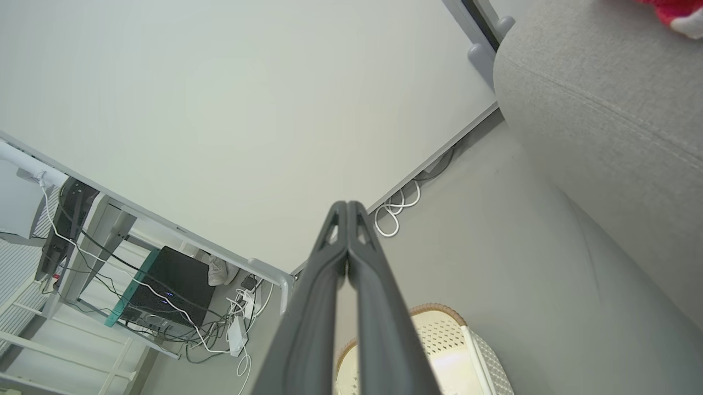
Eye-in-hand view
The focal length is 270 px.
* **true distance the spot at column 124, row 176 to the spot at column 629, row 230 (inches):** 41
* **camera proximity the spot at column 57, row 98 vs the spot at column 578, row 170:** spot at column 578, row 170
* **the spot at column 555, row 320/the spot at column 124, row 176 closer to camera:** spot at column 555, row 320
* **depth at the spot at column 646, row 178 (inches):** 7
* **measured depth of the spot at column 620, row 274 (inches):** 15
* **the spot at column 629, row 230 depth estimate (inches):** 9
